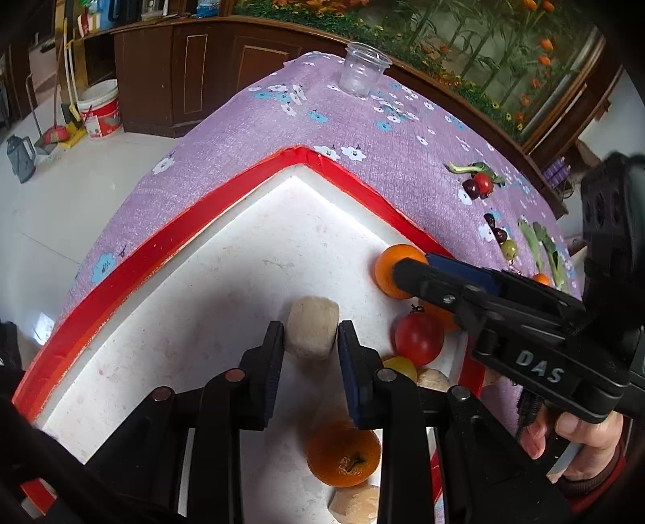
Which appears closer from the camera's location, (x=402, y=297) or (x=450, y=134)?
(x=402, y=297)

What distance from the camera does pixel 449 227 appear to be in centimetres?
23.3

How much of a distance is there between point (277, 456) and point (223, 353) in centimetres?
6.0

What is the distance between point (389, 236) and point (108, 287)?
184mm

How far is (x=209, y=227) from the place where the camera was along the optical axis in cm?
13.5

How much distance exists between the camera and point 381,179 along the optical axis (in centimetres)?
23.2

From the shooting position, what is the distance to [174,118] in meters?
1.052

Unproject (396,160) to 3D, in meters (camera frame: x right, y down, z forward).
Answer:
(0.101, -0.122, 0.261)

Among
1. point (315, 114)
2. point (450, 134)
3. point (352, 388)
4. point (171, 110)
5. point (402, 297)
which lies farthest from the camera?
point (171, 110)

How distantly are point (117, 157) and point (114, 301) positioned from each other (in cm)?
149.8

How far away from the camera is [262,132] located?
20.8cm

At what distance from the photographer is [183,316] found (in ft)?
0.378

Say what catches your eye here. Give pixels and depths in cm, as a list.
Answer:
- beige block (311, 331): 10.8 cm
- red-rimmed tray (169, 242): 11.1 cm

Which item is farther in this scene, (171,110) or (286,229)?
(171,110)

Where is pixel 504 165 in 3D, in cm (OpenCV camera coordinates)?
(50.7, -25.9, 46.2)

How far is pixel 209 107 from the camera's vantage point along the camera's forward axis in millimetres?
1126

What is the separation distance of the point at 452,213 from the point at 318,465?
0.269 meters

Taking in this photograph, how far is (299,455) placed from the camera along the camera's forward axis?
98 millimetres
